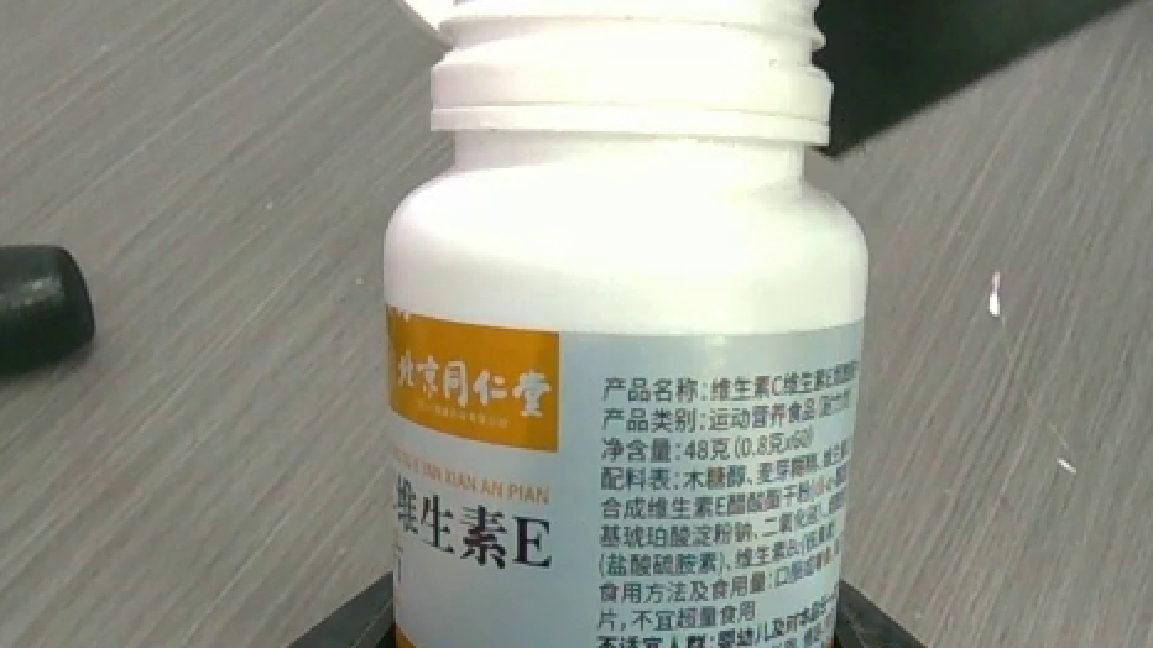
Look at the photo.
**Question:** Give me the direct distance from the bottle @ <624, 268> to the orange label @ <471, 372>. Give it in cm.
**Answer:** ~1.7 centimetres

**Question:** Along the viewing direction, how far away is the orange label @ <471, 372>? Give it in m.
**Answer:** ~0.095 metres

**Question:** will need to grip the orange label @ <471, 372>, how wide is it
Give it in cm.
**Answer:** ~1.0 centimetres

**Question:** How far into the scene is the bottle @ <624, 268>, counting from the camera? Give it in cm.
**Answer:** ~9.0 centimetres

